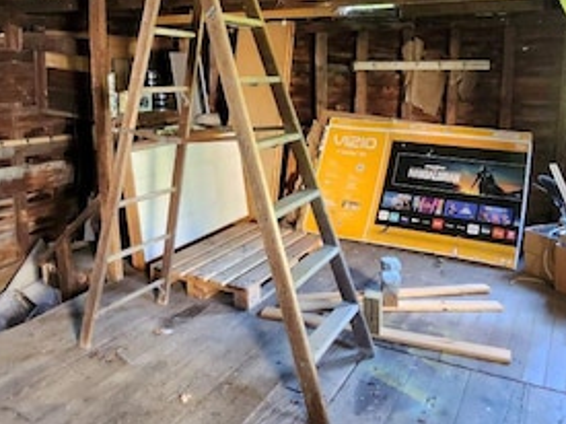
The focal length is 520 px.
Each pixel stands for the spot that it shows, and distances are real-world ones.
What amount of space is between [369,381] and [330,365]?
0.20m

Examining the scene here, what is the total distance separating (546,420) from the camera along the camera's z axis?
230cm

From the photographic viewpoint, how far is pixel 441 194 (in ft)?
13.9

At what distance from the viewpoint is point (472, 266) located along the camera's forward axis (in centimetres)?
389

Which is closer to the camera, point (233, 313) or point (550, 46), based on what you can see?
point (233, 313)

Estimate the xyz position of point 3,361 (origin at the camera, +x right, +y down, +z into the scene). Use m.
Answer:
(-1.30, 0.65, 2.59)

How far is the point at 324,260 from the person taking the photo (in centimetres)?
244

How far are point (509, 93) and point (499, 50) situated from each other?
0.37 meters

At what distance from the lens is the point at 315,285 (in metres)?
3.49

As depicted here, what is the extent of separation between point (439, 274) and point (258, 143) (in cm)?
215

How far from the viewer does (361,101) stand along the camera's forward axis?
4.67 meters

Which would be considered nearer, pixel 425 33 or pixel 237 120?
pixel 237 120

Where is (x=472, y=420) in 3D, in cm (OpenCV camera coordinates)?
(75, 78, 229)

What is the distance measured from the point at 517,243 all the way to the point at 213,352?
2.38 meters

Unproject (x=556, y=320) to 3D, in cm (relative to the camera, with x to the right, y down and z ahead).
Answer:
(153, 55, 312)

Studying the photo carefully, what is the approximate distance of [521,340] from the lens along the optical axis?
290 centimetres

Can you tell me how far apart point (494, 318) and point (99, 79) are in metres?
2.77

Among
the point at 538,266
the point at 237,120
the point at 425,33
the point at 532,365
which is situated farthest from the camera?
the point at 425,33

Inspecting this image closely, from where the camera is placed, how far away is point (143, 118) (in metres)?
4.05

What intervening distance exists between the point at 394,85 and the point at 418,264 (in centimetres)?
164

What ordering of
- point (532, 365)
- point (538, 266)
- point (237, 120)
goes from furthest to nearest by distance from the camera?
point (538, 266), point (532, 365), point (237, 120)

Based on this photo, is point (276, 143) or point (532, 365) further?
point (532, 365)

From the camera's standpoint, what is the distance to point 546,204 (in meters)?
4.26
